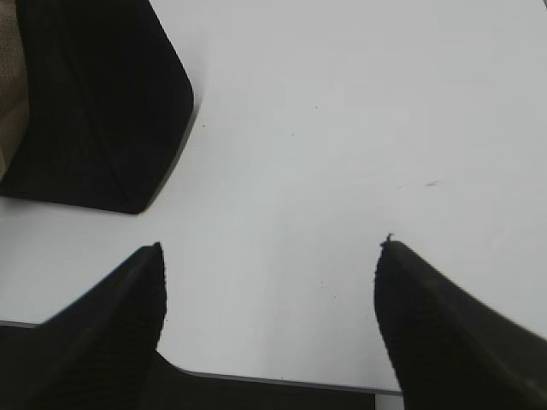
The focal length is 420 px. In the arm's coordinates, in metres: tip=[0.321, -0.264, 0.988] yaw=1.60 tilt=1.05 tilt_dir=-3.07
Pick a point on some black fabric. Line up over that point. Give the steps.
Black fabric: at (111, 94)
Going straight down, the gripper lands at: (288, 401)
Gap right in the picture ≈ -0.126 m
Gap up in the picture ≈ 0.201 m
Picture right, in the arm's axes = (cos(yaw), sin(yaw)) = (cos(1.60), sin(1.60)) = (-0.029, 1.000)
Picture up, in the arm's axes = (-sin(yaw), cos(yaw)) = (-1.000, -0.029)
Move = gap right · picture right + gap up · picture up = -0.126 · (-0.029, 1.000) + 0.201 · (-1.000, -0.029) = (-0.197, -0.132) m
New position = tip + move = (0.321, -0.264) + (-0.197, -0.132) = (0.124, -0.396) m
Length of the move = √((-0.197)² + (-0.132)²) = 0.237 m
Lined up before moving (within 0.02 m)? 0.237 ≥ 0.02, so no
